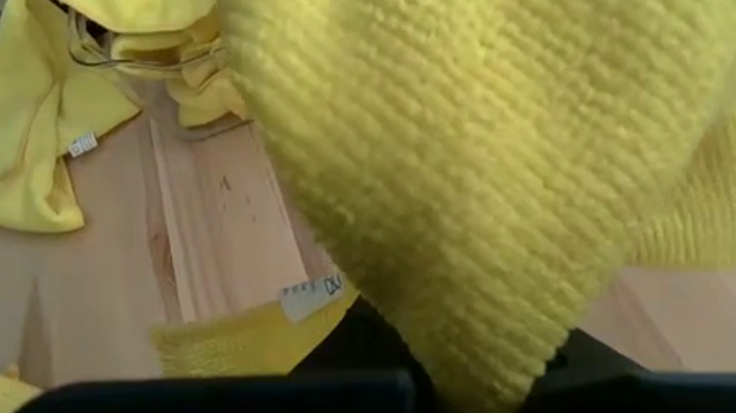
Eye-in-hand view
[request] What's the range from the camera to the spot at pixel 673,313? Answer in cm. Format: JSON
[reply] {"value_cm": 28.8}
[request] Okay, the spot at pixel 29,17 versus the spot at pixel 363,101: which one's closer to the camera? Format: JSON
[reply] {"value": "spot at pixel 363,101"}
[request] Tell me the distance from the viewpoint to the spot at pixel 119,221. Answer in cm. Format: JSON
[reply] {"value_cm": 41.0}
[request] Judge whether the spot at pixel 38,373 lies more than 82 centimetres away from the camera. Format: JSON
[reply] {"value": false}
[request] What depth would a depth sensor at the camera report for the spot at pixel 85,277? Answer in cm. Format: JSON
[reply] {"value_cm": 39.4}
